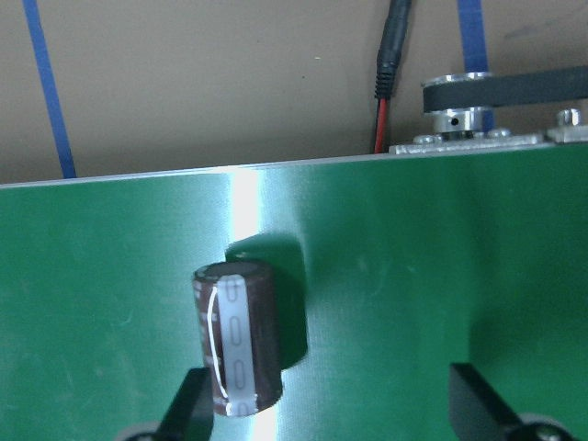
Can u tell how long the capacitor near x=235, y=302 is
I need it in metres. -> Approx. 0.057 metres.
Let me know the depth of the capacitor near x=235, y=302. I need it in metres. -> Approx. 0.153 metres.
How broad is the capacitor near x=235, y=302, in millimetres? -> Approx. 29 millimetres.
